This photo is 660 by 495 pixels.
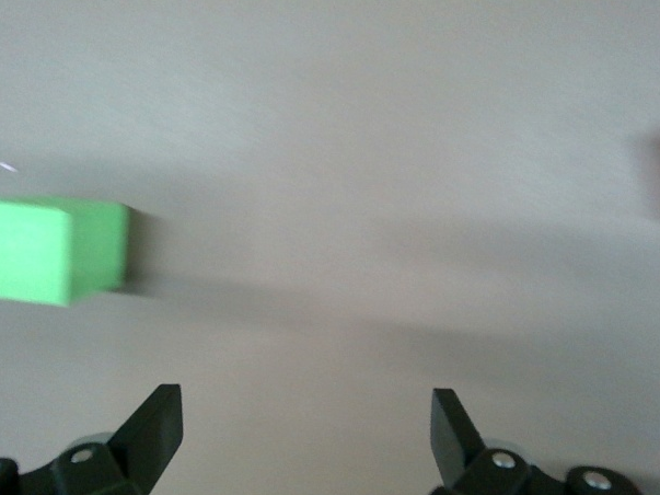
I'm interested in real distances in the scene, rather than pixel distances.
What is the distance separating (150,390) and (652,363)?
37.2 cm

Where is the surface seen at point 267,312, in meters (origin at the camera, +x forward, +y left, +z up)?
(0.310, 0.045, -0.048)

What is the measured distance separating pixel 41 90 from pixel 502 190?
0.325 meters

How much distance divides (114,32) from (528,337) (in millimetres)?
355

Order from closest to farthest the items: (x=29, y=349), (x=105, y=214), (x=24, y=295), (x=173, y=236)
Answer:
1. (x=24, y=295)
2. (x=105, y=214)
3. (x=173, y=236)
4. (x=29, y=349)

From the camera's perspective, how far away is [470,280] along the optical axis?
0.297m

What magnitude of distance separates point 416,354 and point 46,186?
29.4 centimetres

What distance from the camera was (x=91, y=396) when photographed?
33.2 centimetres

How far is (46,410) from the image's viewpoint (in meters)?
0.336

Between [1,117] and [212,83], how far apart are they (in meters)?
0.154

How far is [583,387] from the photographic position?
0.304 metres

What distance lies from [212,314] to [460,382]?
7.44 inches

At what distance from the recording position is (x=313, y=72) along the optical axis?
0.281 metres

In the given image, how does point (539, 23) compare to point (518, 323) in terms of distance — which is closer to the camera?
point (539, 23)

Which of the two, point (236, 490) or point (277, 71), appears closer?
point (277, 71)

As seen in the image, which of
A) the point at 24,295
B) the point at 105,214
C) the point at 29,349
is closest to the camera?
the point at 24,295

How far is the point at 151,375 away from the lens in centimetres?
32.5

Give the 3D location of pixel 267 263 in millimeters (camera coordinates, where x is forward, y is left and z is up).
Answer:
(304, 44, -11)

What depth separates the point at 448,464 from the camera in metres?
0.126

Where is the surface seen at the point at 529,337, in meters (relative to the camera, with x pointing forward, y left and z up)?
(0.301, -0.143, -0.065)

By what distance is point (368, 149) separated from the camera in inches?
11.28

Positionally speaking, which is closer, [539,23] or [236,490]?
[539,23]

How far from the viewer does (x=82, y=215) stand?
26.0cm
